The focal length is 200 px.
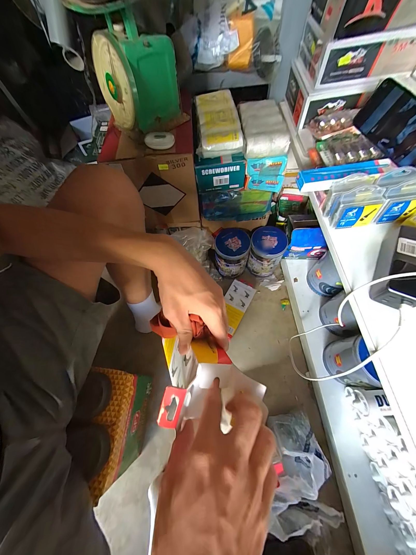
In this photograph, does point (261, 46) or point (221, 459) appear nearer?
point (221, 459)

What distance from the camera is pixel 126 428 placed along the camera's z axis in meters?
0.44

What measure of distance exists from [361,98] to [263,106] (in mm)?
220

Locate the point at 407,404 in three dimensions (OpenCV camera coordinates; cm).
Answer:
(39.5, 25.1, 39.7)

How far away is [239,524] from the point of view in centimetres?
14.0

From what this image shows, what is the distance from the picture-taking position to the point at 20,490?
0.884 feet

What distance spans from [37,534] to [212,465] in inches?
11.21

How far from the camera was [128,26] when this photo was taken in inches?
13.81

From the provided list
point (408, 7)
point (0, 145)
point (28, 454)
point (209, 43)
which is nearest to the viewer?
point (28, 454)

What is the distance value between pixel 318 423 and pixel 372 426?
13.6 cm

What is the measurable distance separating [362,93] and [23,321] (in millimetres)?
821

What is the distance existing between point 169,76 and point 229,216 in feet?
1.11

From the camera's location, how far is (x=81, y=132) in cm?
123.5

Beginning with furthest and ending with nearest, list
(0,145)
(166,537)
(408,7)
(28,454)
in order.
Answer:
(0,145) > (408,7) > (28,454) > (166,537)

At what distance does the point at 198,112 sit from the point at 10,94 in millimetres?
1194

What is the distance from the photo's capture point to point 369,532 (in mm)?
428

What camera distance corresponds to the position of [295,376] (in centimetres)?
61.2

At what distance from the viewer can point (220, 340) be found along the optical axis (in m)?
0.26

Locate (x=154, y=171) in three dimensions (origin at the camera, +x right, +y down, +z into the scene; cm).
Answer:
(-12.5, -24.6, 46.6)

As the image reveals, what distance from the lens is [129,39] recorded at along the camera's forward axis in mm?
354

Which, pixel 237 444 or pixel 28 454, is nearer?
pixel 237 444

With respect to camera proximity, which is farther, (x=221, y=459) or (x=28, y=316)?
(x=28, y=316)

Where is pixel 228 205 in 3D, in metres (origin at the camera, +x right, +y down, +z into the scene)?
(0.058, -0.209, 0.583)
